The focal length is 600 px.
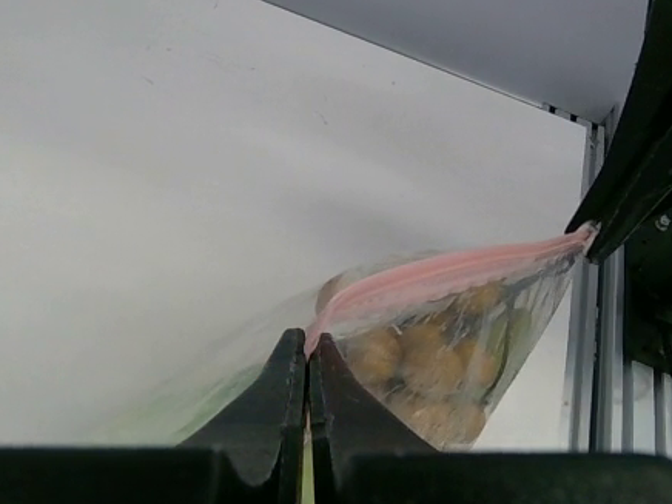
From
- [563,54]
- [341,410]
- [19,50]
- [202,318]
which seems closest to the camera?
[341,410]

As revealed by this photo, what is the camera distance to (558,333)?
21.75 inches

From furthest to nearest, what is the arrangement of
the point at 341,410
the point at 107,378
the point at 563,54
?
the point at 563,54 > the point at 107,378 > the point at 341,410

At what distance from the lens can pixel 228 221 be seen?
1.786ft

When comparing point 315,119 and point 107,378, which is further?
point 315,119

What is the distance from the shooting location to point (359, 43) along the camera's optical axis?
0.77m

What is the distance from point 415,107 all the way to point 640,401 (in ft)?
1.29

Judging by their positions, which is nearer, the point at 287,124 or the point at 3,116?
the point at 3,116

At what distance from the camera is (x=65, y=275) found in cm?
47.2

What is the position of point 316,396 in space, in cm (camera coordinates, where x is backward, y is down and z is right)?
(-10.2, 2.5, -0.3)

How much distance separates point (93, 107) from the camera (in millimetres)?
593

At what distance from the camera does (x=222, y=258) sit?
0.52 metres

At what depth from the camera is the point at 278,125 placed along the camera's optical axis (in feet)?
2.10

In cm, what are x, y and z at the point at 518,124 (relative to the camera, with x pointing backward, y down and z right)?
(-74.0, -15.5, 22.2)

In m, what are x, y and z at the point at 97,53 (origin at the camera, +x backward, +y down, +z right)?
(-0.645, -0.215, -0.257)

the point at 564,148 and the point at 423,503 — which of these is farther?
the point at 564,148

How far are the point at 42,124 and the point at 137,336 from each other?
0.822ft

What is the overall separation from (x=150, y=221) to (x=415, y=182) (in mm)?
273

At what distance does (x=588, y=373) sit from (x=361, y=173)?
288 mm

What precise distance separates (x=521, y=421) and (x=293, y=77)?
0.45 m

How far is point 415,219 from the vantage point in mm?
600

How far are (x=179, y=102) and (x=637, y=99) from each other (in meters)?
0.48

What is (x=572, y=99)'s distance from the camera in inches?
32.51
